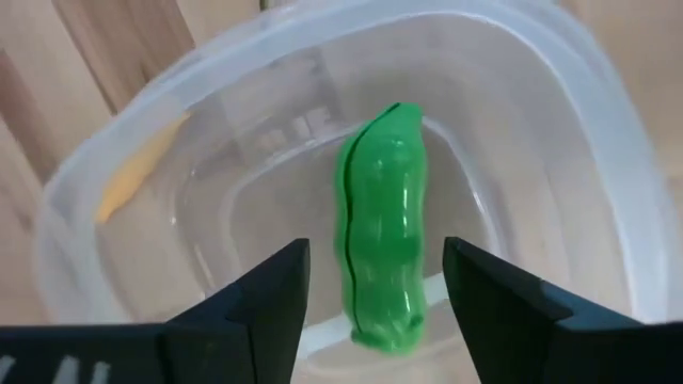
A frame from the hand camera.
(1) To look directly at the tupperware, should a person sharing the camera's viewpoint turn left or right?
Solution: Right
(2) If the tupperware is pushed straight away from the green pod, which way does the tupperware slide in the image, right or left?
Solution: Right
